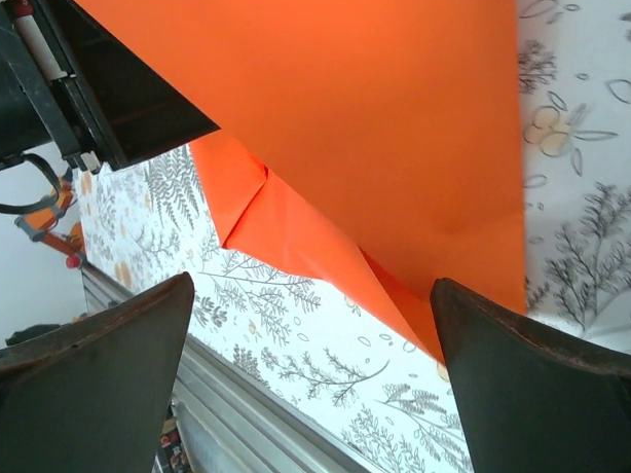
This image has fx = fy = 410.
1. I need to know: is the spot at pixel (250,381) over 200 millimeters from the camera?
yes
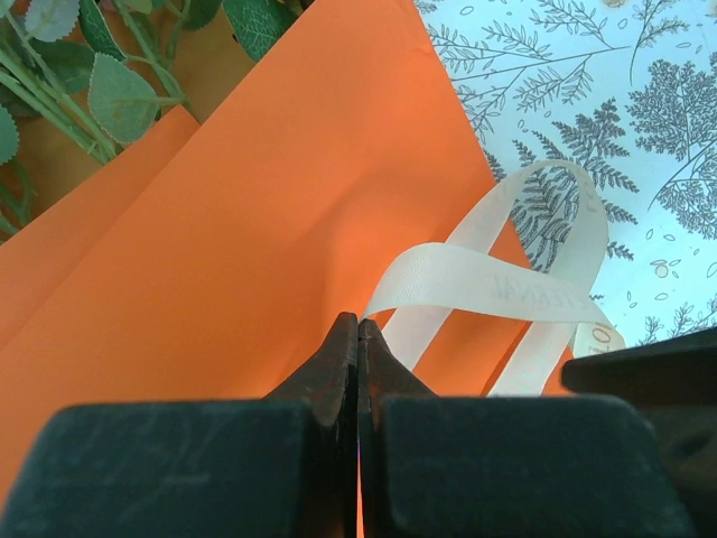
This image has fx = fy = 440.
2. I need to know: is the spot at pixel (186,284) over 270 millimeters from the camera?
no
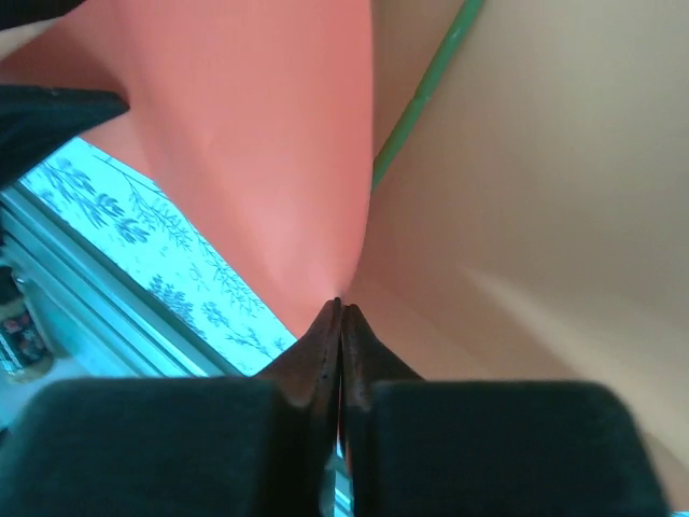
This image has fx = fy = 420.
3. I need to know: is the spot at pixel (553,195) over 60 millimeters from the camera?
yes
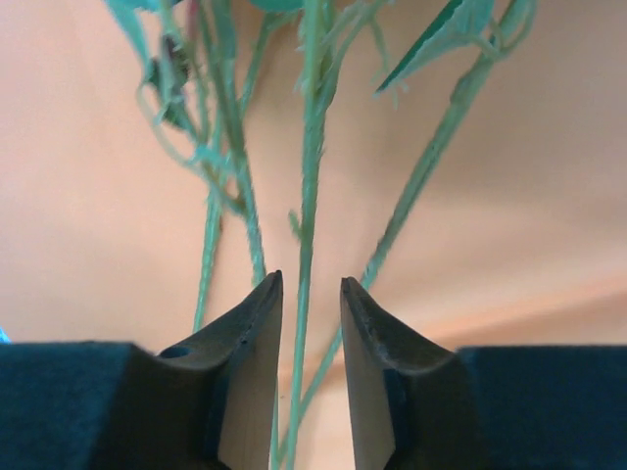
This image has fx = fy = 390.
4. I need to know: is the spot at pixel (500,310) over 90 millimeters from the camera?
yes
